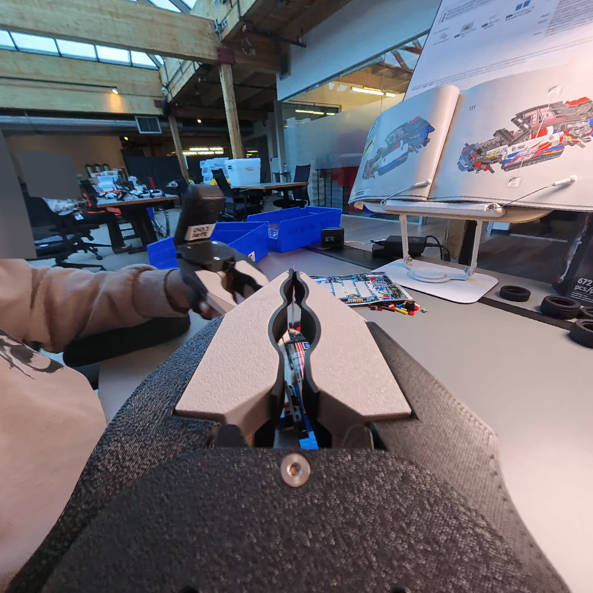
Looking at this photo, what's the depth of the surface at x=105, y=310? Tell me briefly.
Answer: Along the camera's viewing axis, the surface at x=105, y=310 is 15 in out.
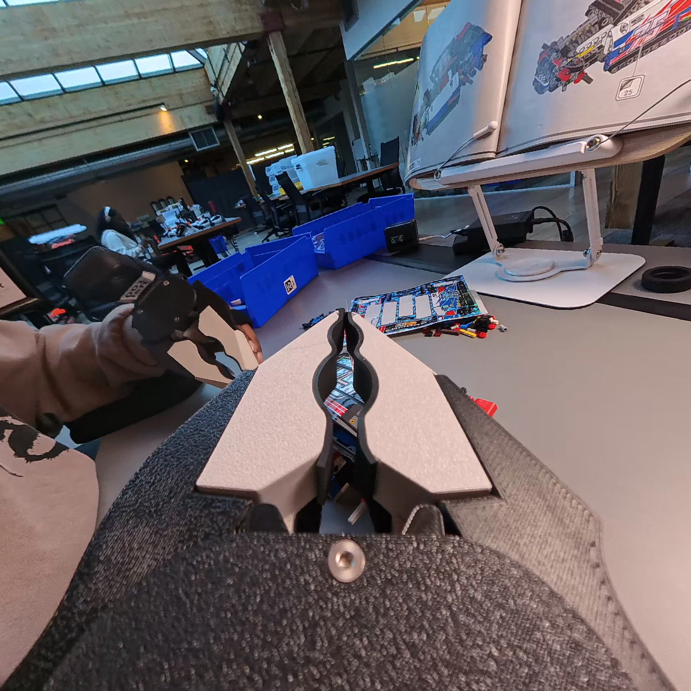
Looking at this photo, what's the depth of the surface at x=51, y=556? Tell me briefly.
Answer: Along the camera's viewing axis, the surface at x=51, y=556 is 10 in out.
